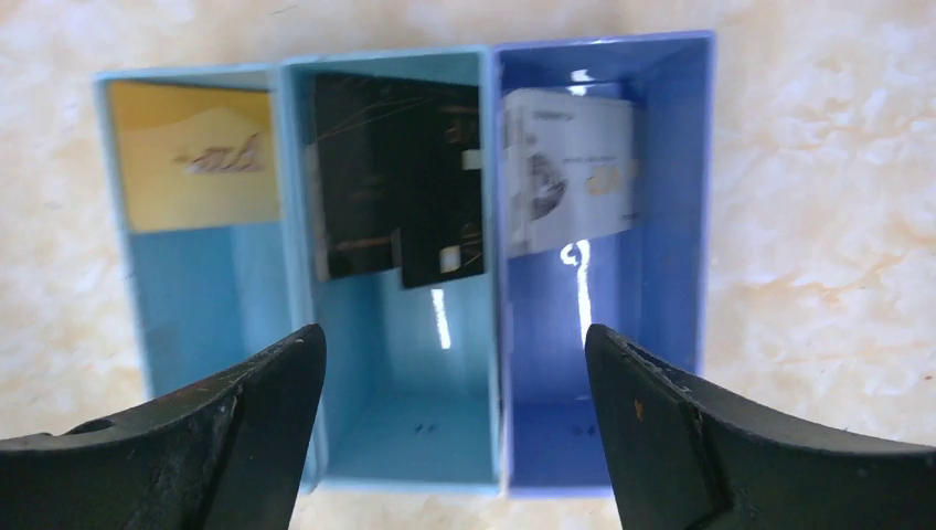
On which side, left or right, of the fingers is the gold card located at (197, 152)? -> Left.
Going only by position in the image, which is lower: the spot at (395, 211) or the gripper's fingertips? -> The gripper's fingertips.
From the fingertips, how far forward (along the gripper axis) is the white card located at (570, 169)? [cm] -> About 7.3 cm.
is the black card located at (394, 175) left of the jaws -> Yes.
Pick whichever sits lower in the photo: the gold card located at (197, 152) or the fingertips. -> The fingertips.
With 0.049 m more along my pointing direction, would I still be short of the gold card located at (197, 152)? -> Yes.
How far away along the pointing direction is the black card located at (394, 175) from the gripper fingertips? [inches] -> About 3.2 in.
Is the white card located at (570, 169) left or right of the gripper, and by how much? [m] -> Right: 0.045 m.
